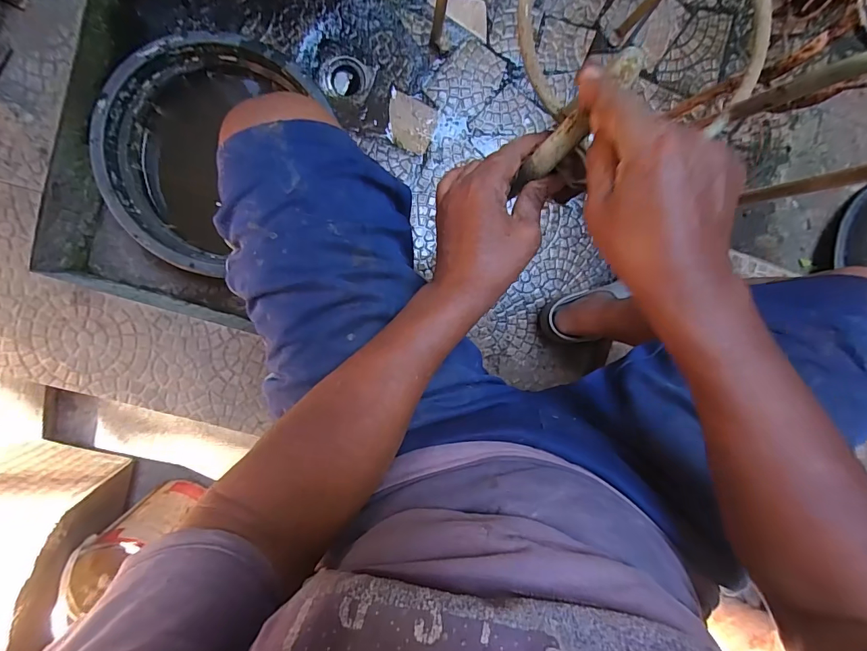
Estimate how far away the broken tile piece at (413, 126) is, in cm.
83.5
